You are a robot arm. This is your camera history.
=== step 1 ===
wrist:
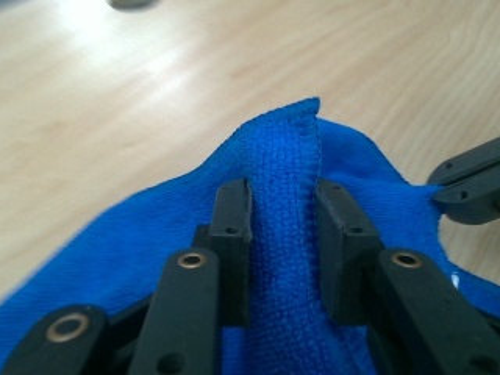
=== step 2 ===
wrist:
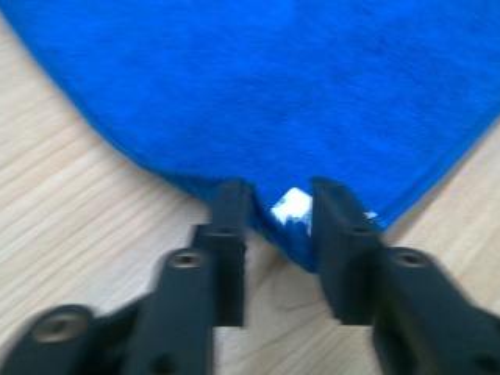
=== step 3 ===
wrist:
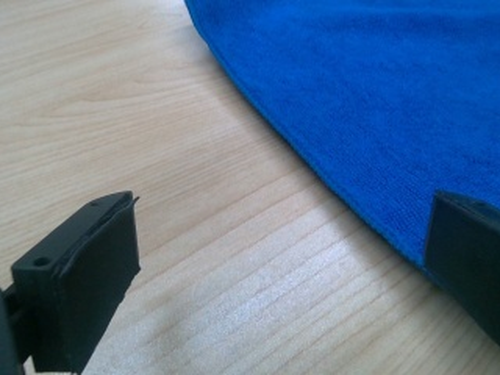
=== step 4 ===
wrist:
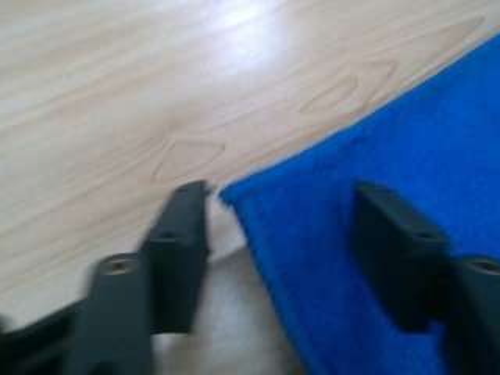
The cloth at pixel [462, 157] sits 13.0 cm from the camera.
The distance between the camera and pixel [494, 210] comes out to 11.4 cm.
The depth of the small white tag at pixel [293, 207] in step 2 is 12.2 cm.
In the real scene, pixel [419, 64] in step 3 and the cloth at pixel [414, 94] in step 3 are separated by 2.8 cm, point to point.
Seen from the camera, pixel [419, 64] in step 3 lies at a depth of 20.4 cm.
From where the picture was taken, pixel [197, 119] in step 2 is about 16.5 cm away.
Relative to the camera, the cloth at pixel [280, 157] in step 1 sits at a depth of 11.1 cm.
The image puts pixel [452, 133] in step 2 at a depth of 15.8 cm.
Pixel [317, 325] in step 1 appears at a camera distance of 8.6 cm.
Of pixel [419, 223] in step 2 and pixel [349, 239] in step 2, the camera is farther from pixel [419, 223] in step 2.
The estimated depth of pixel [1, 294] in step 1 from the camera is 15.4 cm.
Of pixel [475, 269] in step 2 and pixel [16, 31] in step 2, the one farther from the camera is pixel [16, 31] in step 2.
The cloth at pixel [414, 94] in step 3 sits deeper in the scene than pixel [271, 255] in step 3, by 5.1 cm.
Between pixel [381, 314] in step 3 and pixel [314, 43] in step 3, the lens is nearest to pixel [381, 314] in step 3.
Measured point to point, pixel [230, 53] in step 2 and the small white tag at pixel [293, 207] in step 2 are 10.5 cm apart.
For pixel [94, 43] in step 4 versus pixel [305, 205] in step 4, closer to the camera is pixel [305, 205] in step 4.
